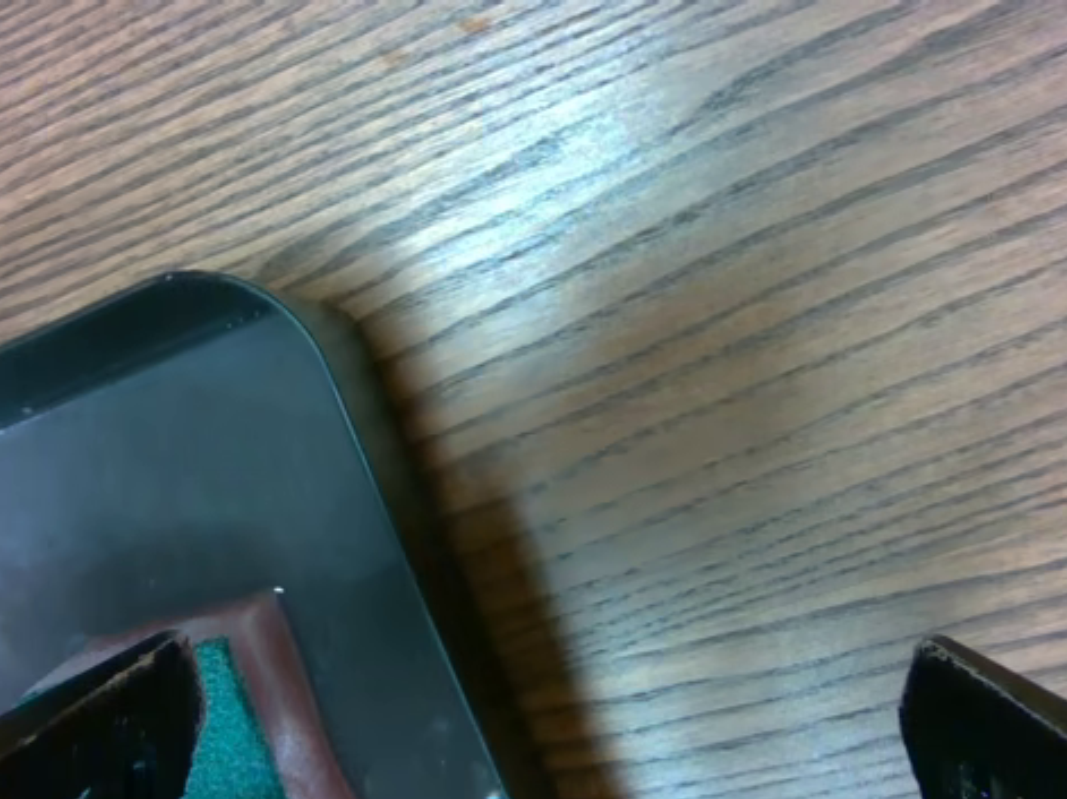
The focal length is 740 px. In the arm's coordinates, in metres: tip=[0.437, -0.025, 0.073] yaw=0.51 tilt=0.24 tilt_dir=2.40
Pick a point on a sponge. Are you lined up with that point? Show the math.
Sponge: at (229, 725)
Where the gripper would land: (575, 488)
Error right in the picture ≈ -0.074 m
Error up in the picture ≈ -0.048 m
Picture right, in the arm's axes = (cos(yaw), sin(yaw)) = (cos(0.51), sin(0.51)) = (0.873, 0.488)
Picture up, in the arm's axes = (-sin(yaw), cos(yaw)) = (-0.488, 0.873)
Move = error right · picture right + error up · picture up = -0.074 · (0.873, 0.488) + (-0.048) · (-0.488, 0.873) = (-0.041, -0.078) m
Target = tip + move = (0.437, -0.025) + (-0.041, -0.078) = (0.396, -0.103) m
Length of the move = √((-0.041)² + (-0.078)²) = 0.088 m
Lined up (within 0.02 m)? 0.088 ≥ 0.02, so no
